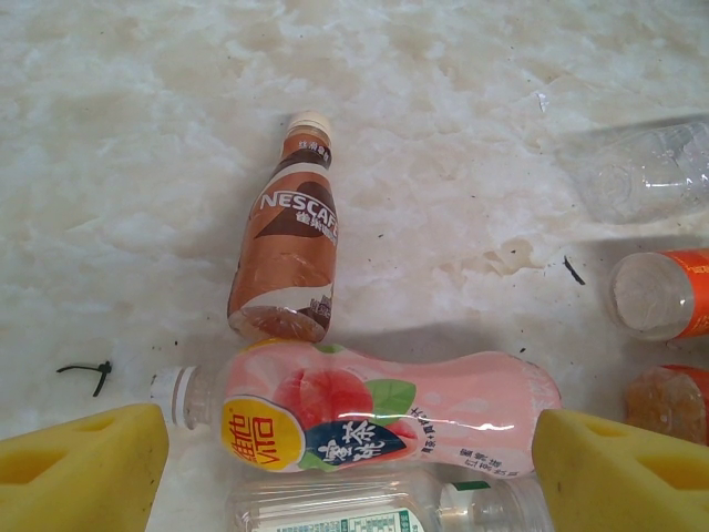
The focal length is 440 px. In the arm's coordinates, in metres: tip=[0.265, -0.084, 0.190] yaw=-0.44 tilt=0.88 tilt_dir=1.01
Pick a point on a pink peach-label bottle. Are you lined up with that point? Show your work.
Pink peach-label bottle: at (388, 416)
Where the gripper would land if it went straight down: (312, 446)
Gap right in the image ≈ 0.036 m
Gap up in the image ≈ 0.013 m
Image right, in the arm's axes = (cos(yaw), sin(yaw)) = (cos(-0.44), sin(-0.44)) = (0.905, -0.426)
Image up, in the arm's axes = (-sin(yaw), cos(yaw)) = (0.426, 0.905)
Move = gap right × image right + gap up × image up = 0.036 × (0.905, -0.426) + 0.013 × (0.426, 0.905) = (0.038, -0.004) m
New position = tip + move = (0.265, -0.084) + (0.038, -0.004) = (0.303, -0.088) m
Length of the move = √(0.038² + (-0.004)²) = 0.038 m
Lined up (within 0.02 m)? 0.038 ≥ 0.02, so no
